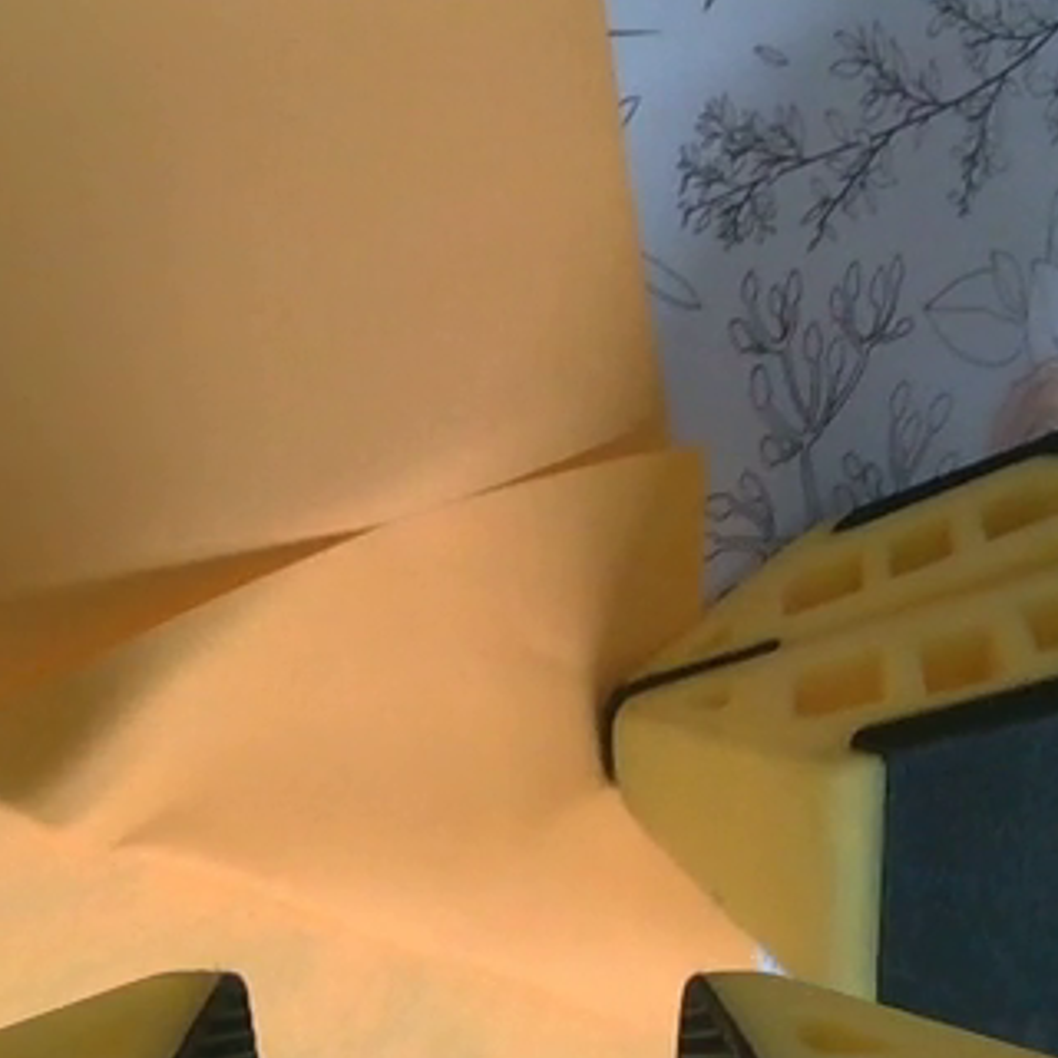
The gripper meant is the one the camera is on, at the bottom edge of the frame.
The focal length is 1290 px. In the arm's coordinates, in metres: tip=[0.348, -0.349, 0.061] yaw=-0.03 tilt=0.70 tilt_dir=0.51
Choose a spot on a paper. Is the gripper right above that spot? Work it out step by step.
Paper: pixel (104, 196)
Going straight down, the gripper lands at: (220, 872)
Gap right in the image ≈ -0.010 m
Gap up in the image ≈ 0.065 m
Image right, in the arm's axes = (cos(yaw), sin(yaw)) = (cos(-0.03), sin(-0.03)) = (1.000, -0.030)
Image up, in the arm's axes = (-sin(yaw), cos(yaw)) = (0.030, 1.000)
Move = gap right × image right + gap up × image up = -0.010 × (1.000, -0.030) + 0.065 × (0.030, 1.000) = (-0.008, 0.065) m
Target = tip + move = (0.348, -0.349) + (-0.008, 0.065) = (0.340, -0.284) m
Distance to move = √((-0.008)² + 0.065²) = 0.065 m
Lined up (within 0.02 m)? 0.065 ≥ 0.02, so no
